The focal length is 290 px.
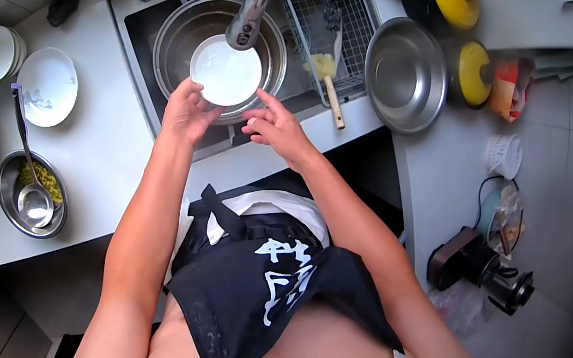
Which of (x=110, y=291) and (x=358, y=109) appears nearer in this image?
(x=110, y=291)

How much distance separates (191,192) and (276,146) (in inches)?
9.10

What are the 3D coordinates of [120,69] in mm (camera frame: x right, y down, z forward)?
(-355, -231, 504)

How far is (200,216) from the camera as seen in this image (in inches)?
19.23

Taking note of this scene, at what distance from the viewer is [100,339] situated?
0.202 meters

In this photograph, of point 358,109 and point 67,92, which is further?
point 358,109

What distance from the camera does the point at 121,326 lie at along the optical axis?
22.5 centimetres

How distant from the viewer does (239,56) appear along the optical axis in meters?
0.472

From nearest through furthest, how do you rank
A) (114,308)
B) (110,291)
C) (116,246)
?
(114,308), (110,291), (116,246)

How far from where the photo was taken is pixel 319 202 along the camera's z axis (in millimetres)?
457

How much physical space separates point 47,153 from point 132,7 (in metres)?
0.410

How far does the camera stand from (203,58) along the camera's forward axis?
1.513 feet

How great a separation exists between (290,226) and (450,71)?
62.5 cm

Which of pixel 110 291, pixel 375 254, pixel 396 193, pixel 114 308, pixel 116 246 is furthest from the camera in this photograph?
pixel 396 193

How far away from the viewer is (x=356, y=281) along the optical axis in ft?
1.017

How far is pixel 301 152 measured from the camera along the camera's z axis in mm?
445

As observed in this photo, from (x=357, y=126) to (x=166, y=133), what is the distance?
18.59 inches

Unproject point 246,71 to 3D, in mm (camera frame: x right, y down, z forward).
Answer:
(-69, -191, 480)

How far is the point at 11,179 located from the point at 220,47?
616mm

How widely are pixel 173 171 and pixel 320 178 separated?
0.226 metres

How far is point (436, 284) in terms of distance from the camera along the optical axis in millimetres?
944

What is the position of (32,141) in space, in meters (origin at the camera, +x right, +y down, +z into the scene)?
(-0.595, -0.066, 0.470)

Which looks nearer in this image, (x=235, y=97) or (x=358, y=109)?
(x=235, y=97)
